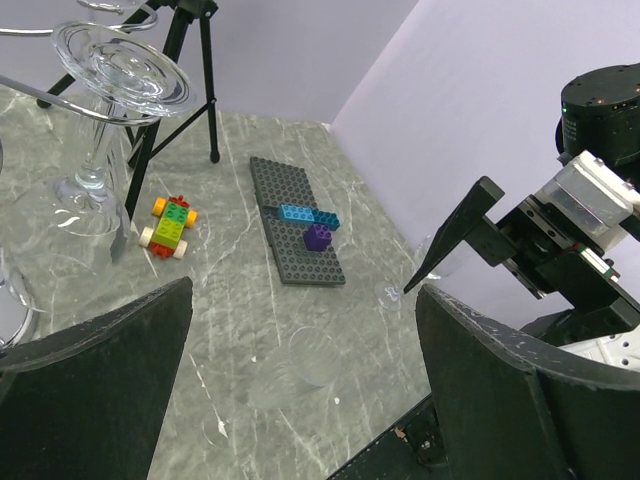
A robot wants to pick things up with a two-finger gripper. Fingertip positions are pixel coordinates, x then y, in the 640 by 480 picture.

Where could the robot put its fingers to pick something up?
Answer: [[137, 224], [193, 247]]

